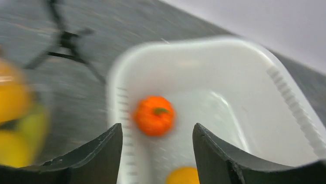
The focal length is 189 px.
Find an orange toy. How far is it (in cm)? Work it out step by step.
Location: (154, 116)
Endpoints: (133, 116), (174, 116)
Span in the image = 174 − 133 = 41 px
Real span ≈ 8.0 cm
Depth = focal length × real span / span in the image = 189 × 8.0 / 41 = 36.9 cm
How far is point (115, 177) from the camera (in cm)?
12.0
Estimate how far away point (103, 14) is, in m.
0.552
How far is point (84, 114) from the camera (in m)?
0.401
